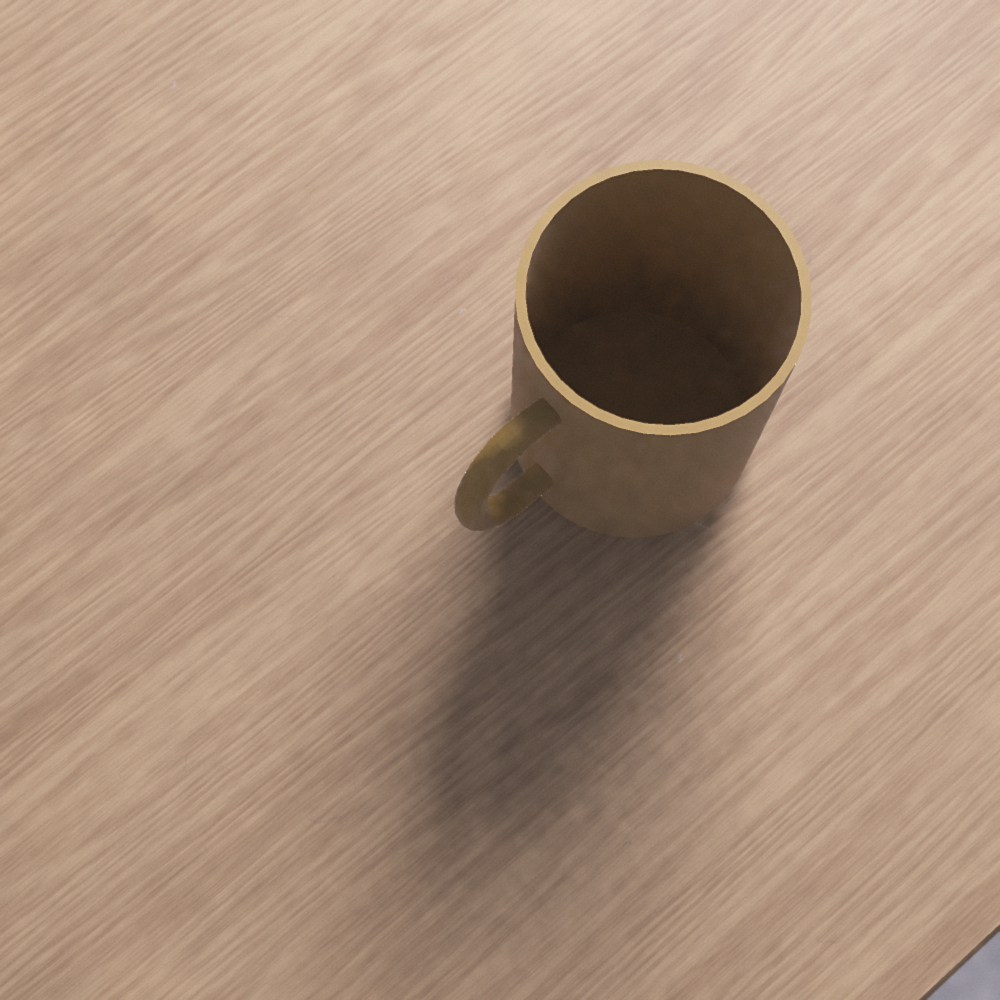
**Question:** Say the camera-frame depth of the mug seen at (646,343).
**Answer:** 600 mm.

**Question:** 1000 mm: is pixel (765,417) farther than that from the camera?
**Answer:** No.

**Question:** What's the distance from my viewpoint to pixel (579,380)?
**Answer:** 596 mm.

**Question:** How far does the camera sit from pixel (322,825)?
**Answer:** 556 mm.

